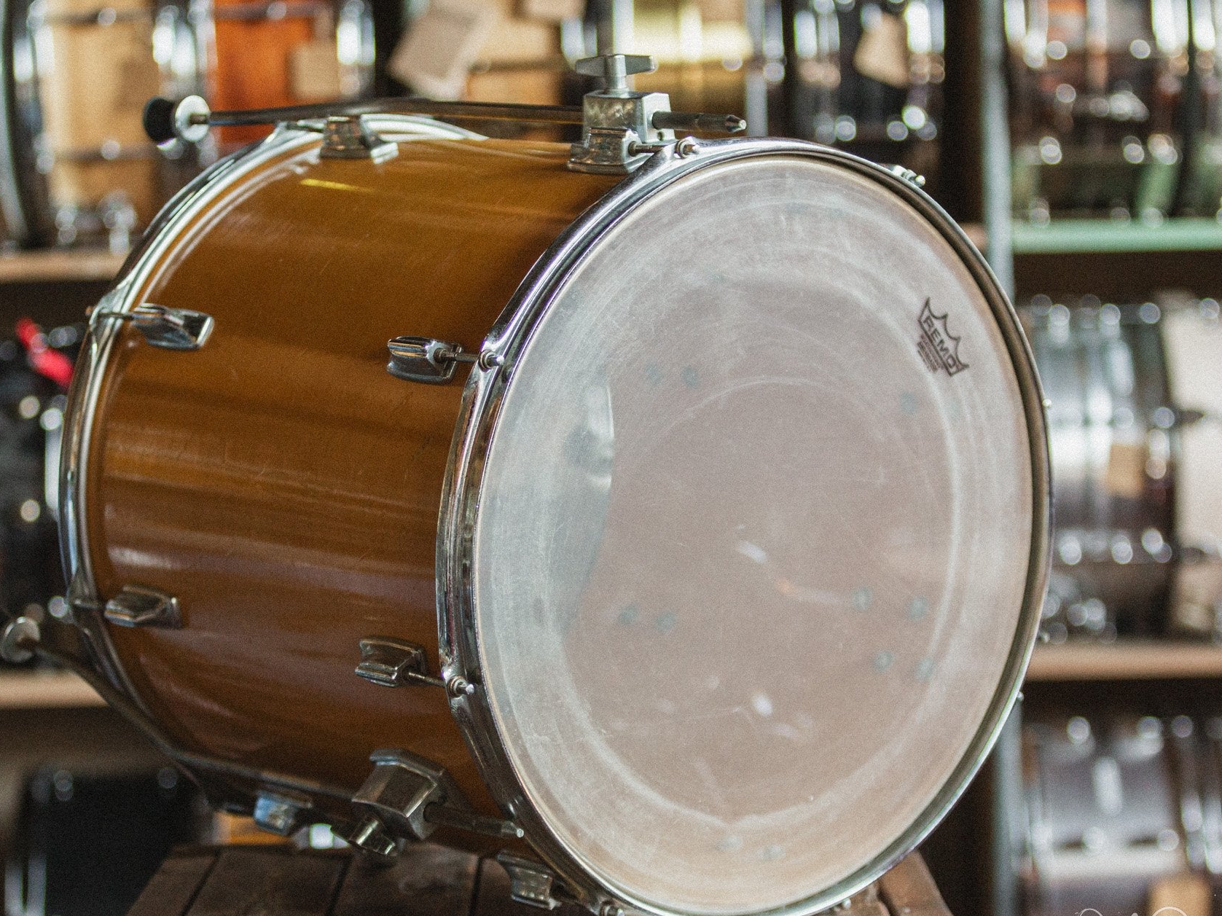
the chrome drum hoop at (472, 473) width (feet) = 1.4
